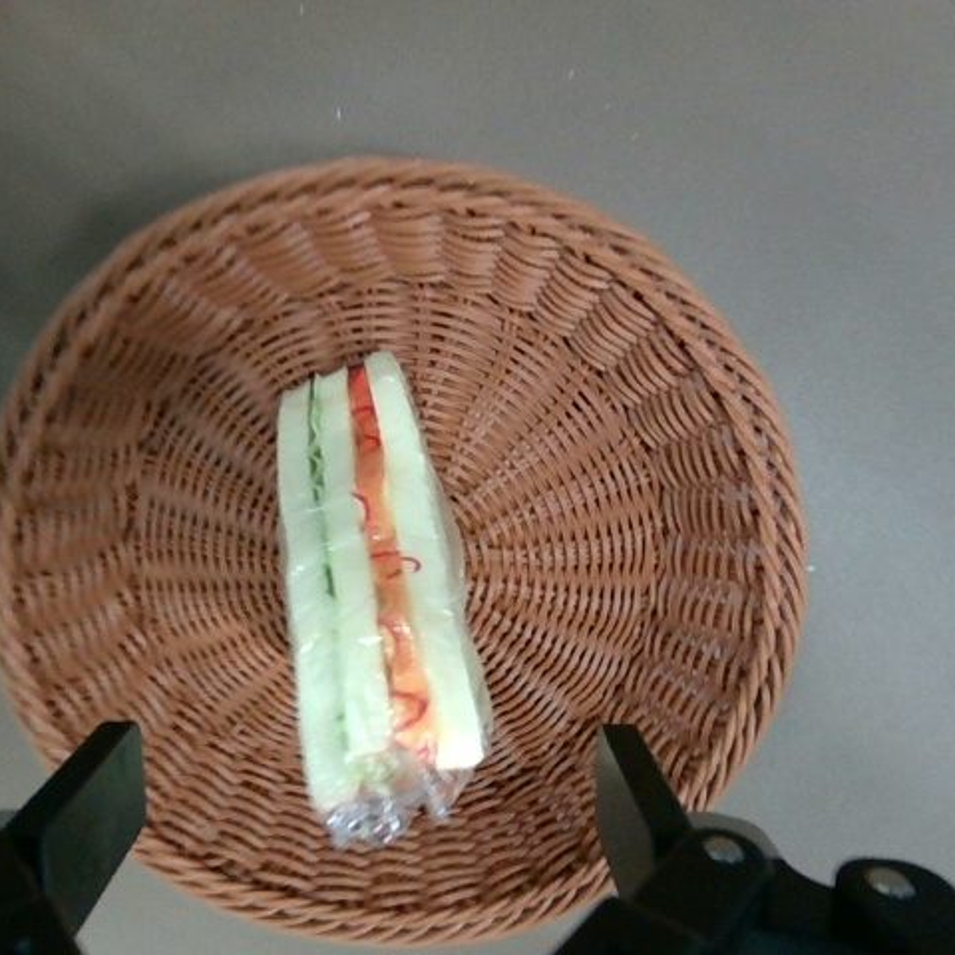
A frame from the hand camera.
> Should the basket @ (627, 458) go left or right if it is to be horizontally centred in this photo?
left
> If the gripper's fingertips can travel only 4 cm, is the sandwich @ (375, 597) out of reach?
Yes
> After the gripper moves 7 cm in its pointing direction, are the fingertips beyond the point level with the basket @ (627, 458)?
No
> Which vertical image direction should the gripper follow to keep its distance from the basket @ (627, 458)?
down
